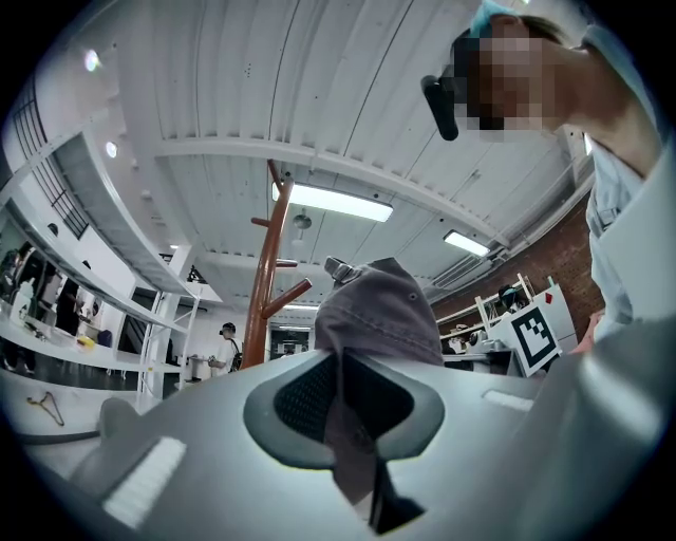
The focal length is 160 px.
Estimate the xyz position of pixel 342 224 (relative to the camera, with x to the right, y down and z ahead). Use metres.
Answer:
(0.065, -0.636, 2.228)

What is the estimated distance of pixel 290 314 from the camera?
444.8 centimetres

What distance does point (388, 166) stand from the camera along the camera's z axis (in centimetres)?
151.1

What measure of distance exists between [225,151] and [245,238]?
147.3 centimetres

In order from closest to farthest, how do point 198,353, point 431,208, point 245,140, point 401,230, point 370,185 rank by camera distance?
1. point 245,140
2. point 370,185
3. point 431,208
4. point 401,230
5. point 198,353

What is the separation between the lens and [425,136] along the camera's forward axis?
1.201 m

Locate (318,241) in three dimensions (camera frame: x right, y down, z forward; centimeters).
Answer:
(-31.6, -44.2, 251.7)

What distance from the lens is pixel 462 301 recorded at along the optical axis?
3.732 metres

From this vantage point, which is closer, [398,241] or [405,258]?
[398,241]

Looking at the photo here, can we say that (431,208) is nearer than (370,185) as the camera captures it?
No

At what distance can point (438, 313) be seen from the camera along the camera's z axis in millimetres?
4284

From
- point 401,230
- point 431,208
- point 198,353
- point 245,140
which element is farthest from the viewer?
point 198,353

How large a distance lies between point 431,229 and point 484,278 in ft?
8.507

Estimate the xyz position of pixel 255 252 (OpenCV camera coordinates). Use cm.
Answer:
(-147.4, -30.2, 264.0)

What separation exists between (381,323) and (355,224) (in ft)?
7.350

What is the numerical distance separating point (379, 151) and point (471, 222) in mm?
1742

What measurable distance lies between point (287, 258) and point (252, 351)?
2782mm

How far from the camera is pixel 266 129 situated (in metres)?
1.110

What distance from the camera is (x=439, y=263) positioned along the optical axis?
10.697 ft

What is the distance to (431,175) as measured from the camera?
157.8cm

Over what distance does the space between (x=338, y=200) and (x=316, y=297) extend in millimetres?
3312

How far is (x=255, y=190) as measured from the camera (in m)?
1.656

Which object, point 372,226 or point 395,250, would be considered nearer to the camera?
point 372,226
